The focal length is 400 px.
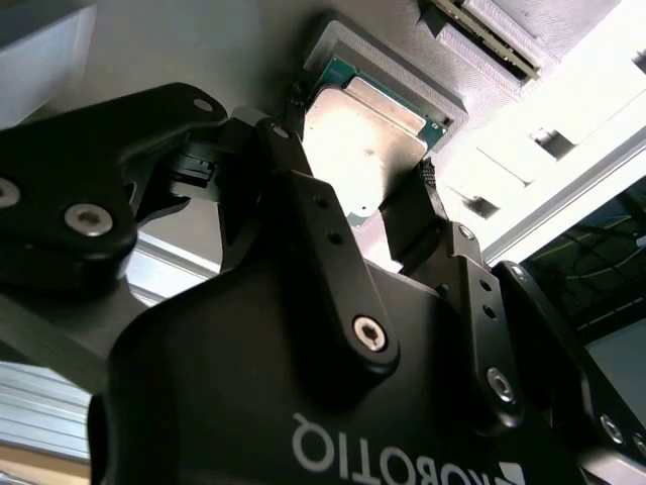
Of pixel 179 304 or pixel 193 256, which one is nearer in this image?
pixel 179 304

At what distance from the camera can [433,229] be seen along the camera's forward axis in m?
0.14

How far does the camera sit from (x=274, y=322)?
0.236 ft

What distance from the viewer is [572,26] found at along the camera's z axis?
0.13 metres

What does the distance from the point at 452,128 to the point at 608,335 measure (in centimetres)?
118.8

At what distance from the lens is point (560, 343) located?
0.339ft

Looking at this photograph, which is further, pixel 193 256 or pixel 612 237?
pixel 612 237

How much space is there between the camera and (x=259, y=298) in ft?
0.24

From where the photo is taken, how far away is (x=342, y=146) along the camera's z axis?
14.7 cm

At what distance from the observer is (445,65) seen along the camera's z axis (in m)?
0.14

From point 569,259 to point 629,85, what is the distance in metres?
1.34

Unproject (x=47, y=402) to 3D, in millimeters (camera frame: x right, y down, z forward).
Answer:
(-247, 146, 357)

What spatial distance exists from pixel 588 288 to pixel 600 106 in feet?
4.94

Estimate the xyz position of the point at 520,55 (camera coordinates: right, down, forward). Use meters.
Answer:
(0.058, -0.054, 0.116)

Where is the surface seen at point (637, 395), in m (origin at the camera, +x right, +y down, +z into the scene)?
(0.805, 0.392, 1.005)

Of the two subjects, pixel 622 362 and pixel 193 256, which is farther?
pixel 622 362

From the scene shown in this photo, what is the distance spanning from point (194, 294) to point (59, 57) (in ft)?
0.37

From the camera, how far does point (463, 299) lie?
0.10m

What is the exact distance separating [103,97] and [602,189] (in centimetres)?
21.5

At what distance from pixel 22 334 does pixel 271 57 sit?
0.383 feet

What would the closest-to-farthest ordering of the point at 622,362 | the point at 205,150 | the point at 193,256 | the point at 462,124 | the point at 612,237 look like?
the point at 205,150
the point at 462,124
the point at 193,256
the point at 622,362
the point at 612,237

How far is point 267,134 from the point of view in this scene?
11.3 centimetres

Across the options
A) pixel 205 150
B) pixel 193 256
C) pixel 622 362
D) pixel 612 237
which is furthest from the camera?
pixel 612 237
